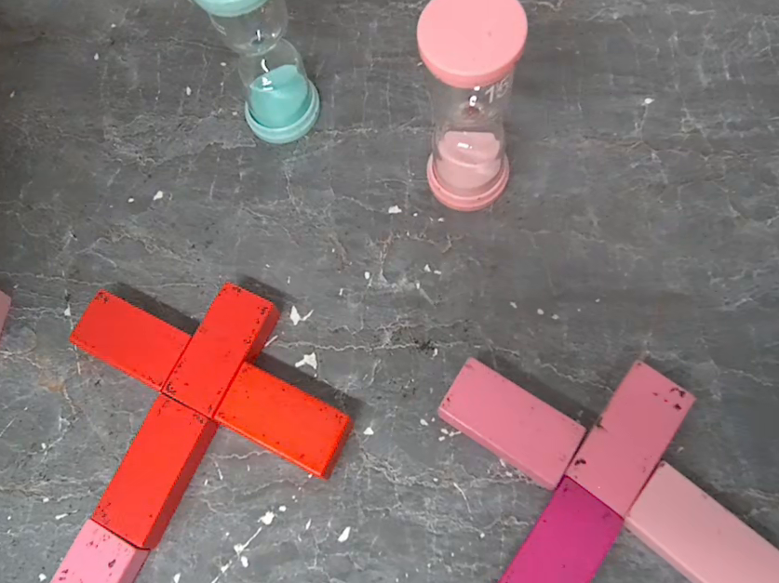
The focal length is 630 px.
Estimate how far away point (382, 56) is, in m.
0.376
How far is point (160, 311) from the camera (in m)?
0.333
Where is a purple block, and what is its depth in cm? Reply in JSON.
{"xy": [550, 573], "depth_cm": 25.6}
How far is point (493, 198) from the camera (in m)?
0.331
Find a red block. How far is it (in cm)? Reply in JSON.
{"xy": [271, 414], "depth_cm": 29.3}
